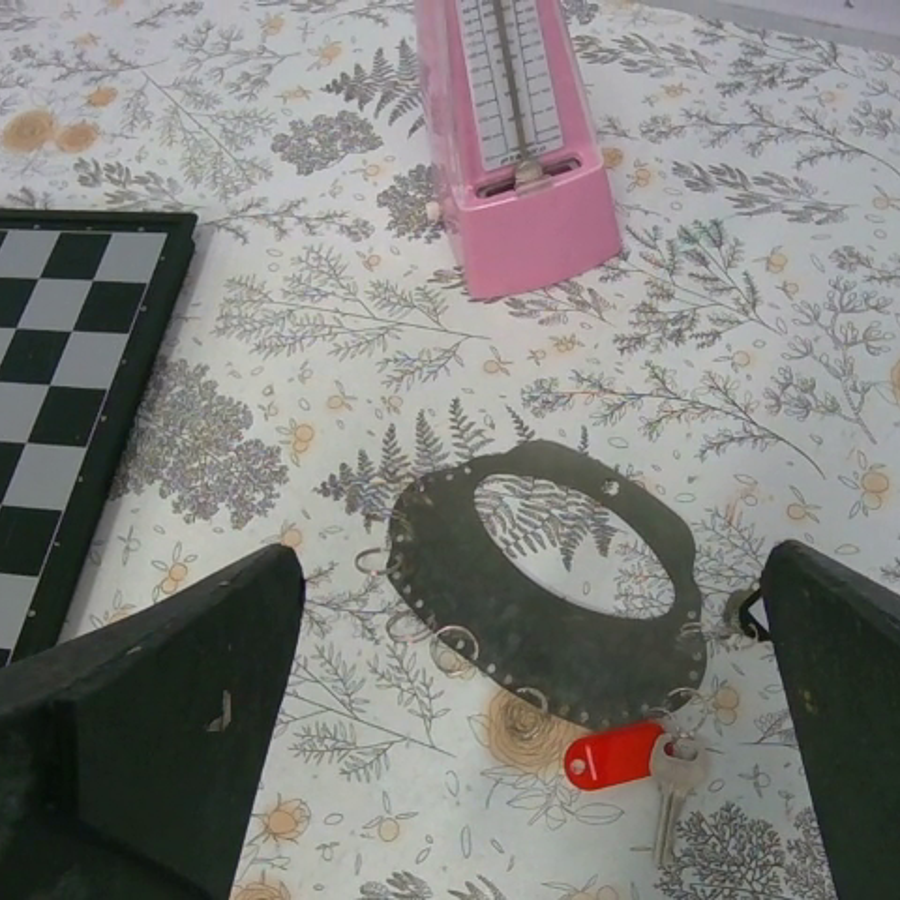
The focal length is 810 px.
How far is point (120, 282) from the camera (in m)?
0.472
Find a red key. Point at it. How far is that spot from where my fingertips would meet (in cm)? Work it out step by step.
Where the fingertips would meet: at (532, 559), depth ≈ 14.9 cm
Red key: at (608, 758), depth ≈ 35.2 cm
Ahead = object depth - fingertip depth = 35.2 - 14.9 = 20.3 cm
Right of the fingertips ≈ 3.2 cm
Down from the fingertips ≈ 11.2 cm
Distance = √(ahead² + right² + down²) = √(20.3² + 3.2² + 11.2²) = 23.4 cm
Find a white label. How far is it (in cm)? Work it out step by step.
Position in the image: (514, 117)
Edge pixels: (472, 85), (549, 72)
Size in pixels = √((549 - 472)² + (85 - 72)²) = 78 px
Real size ≈ 3.7 cm
Distance = focal length · real size / size in pixels = 810 · 3.7 / 78 = 38.4 cm
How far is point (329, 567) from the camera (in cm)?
40.8
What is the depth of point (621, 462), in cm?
41.7
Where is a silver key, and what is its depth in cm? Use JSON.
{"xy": [679, 769], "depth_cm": 35.2}
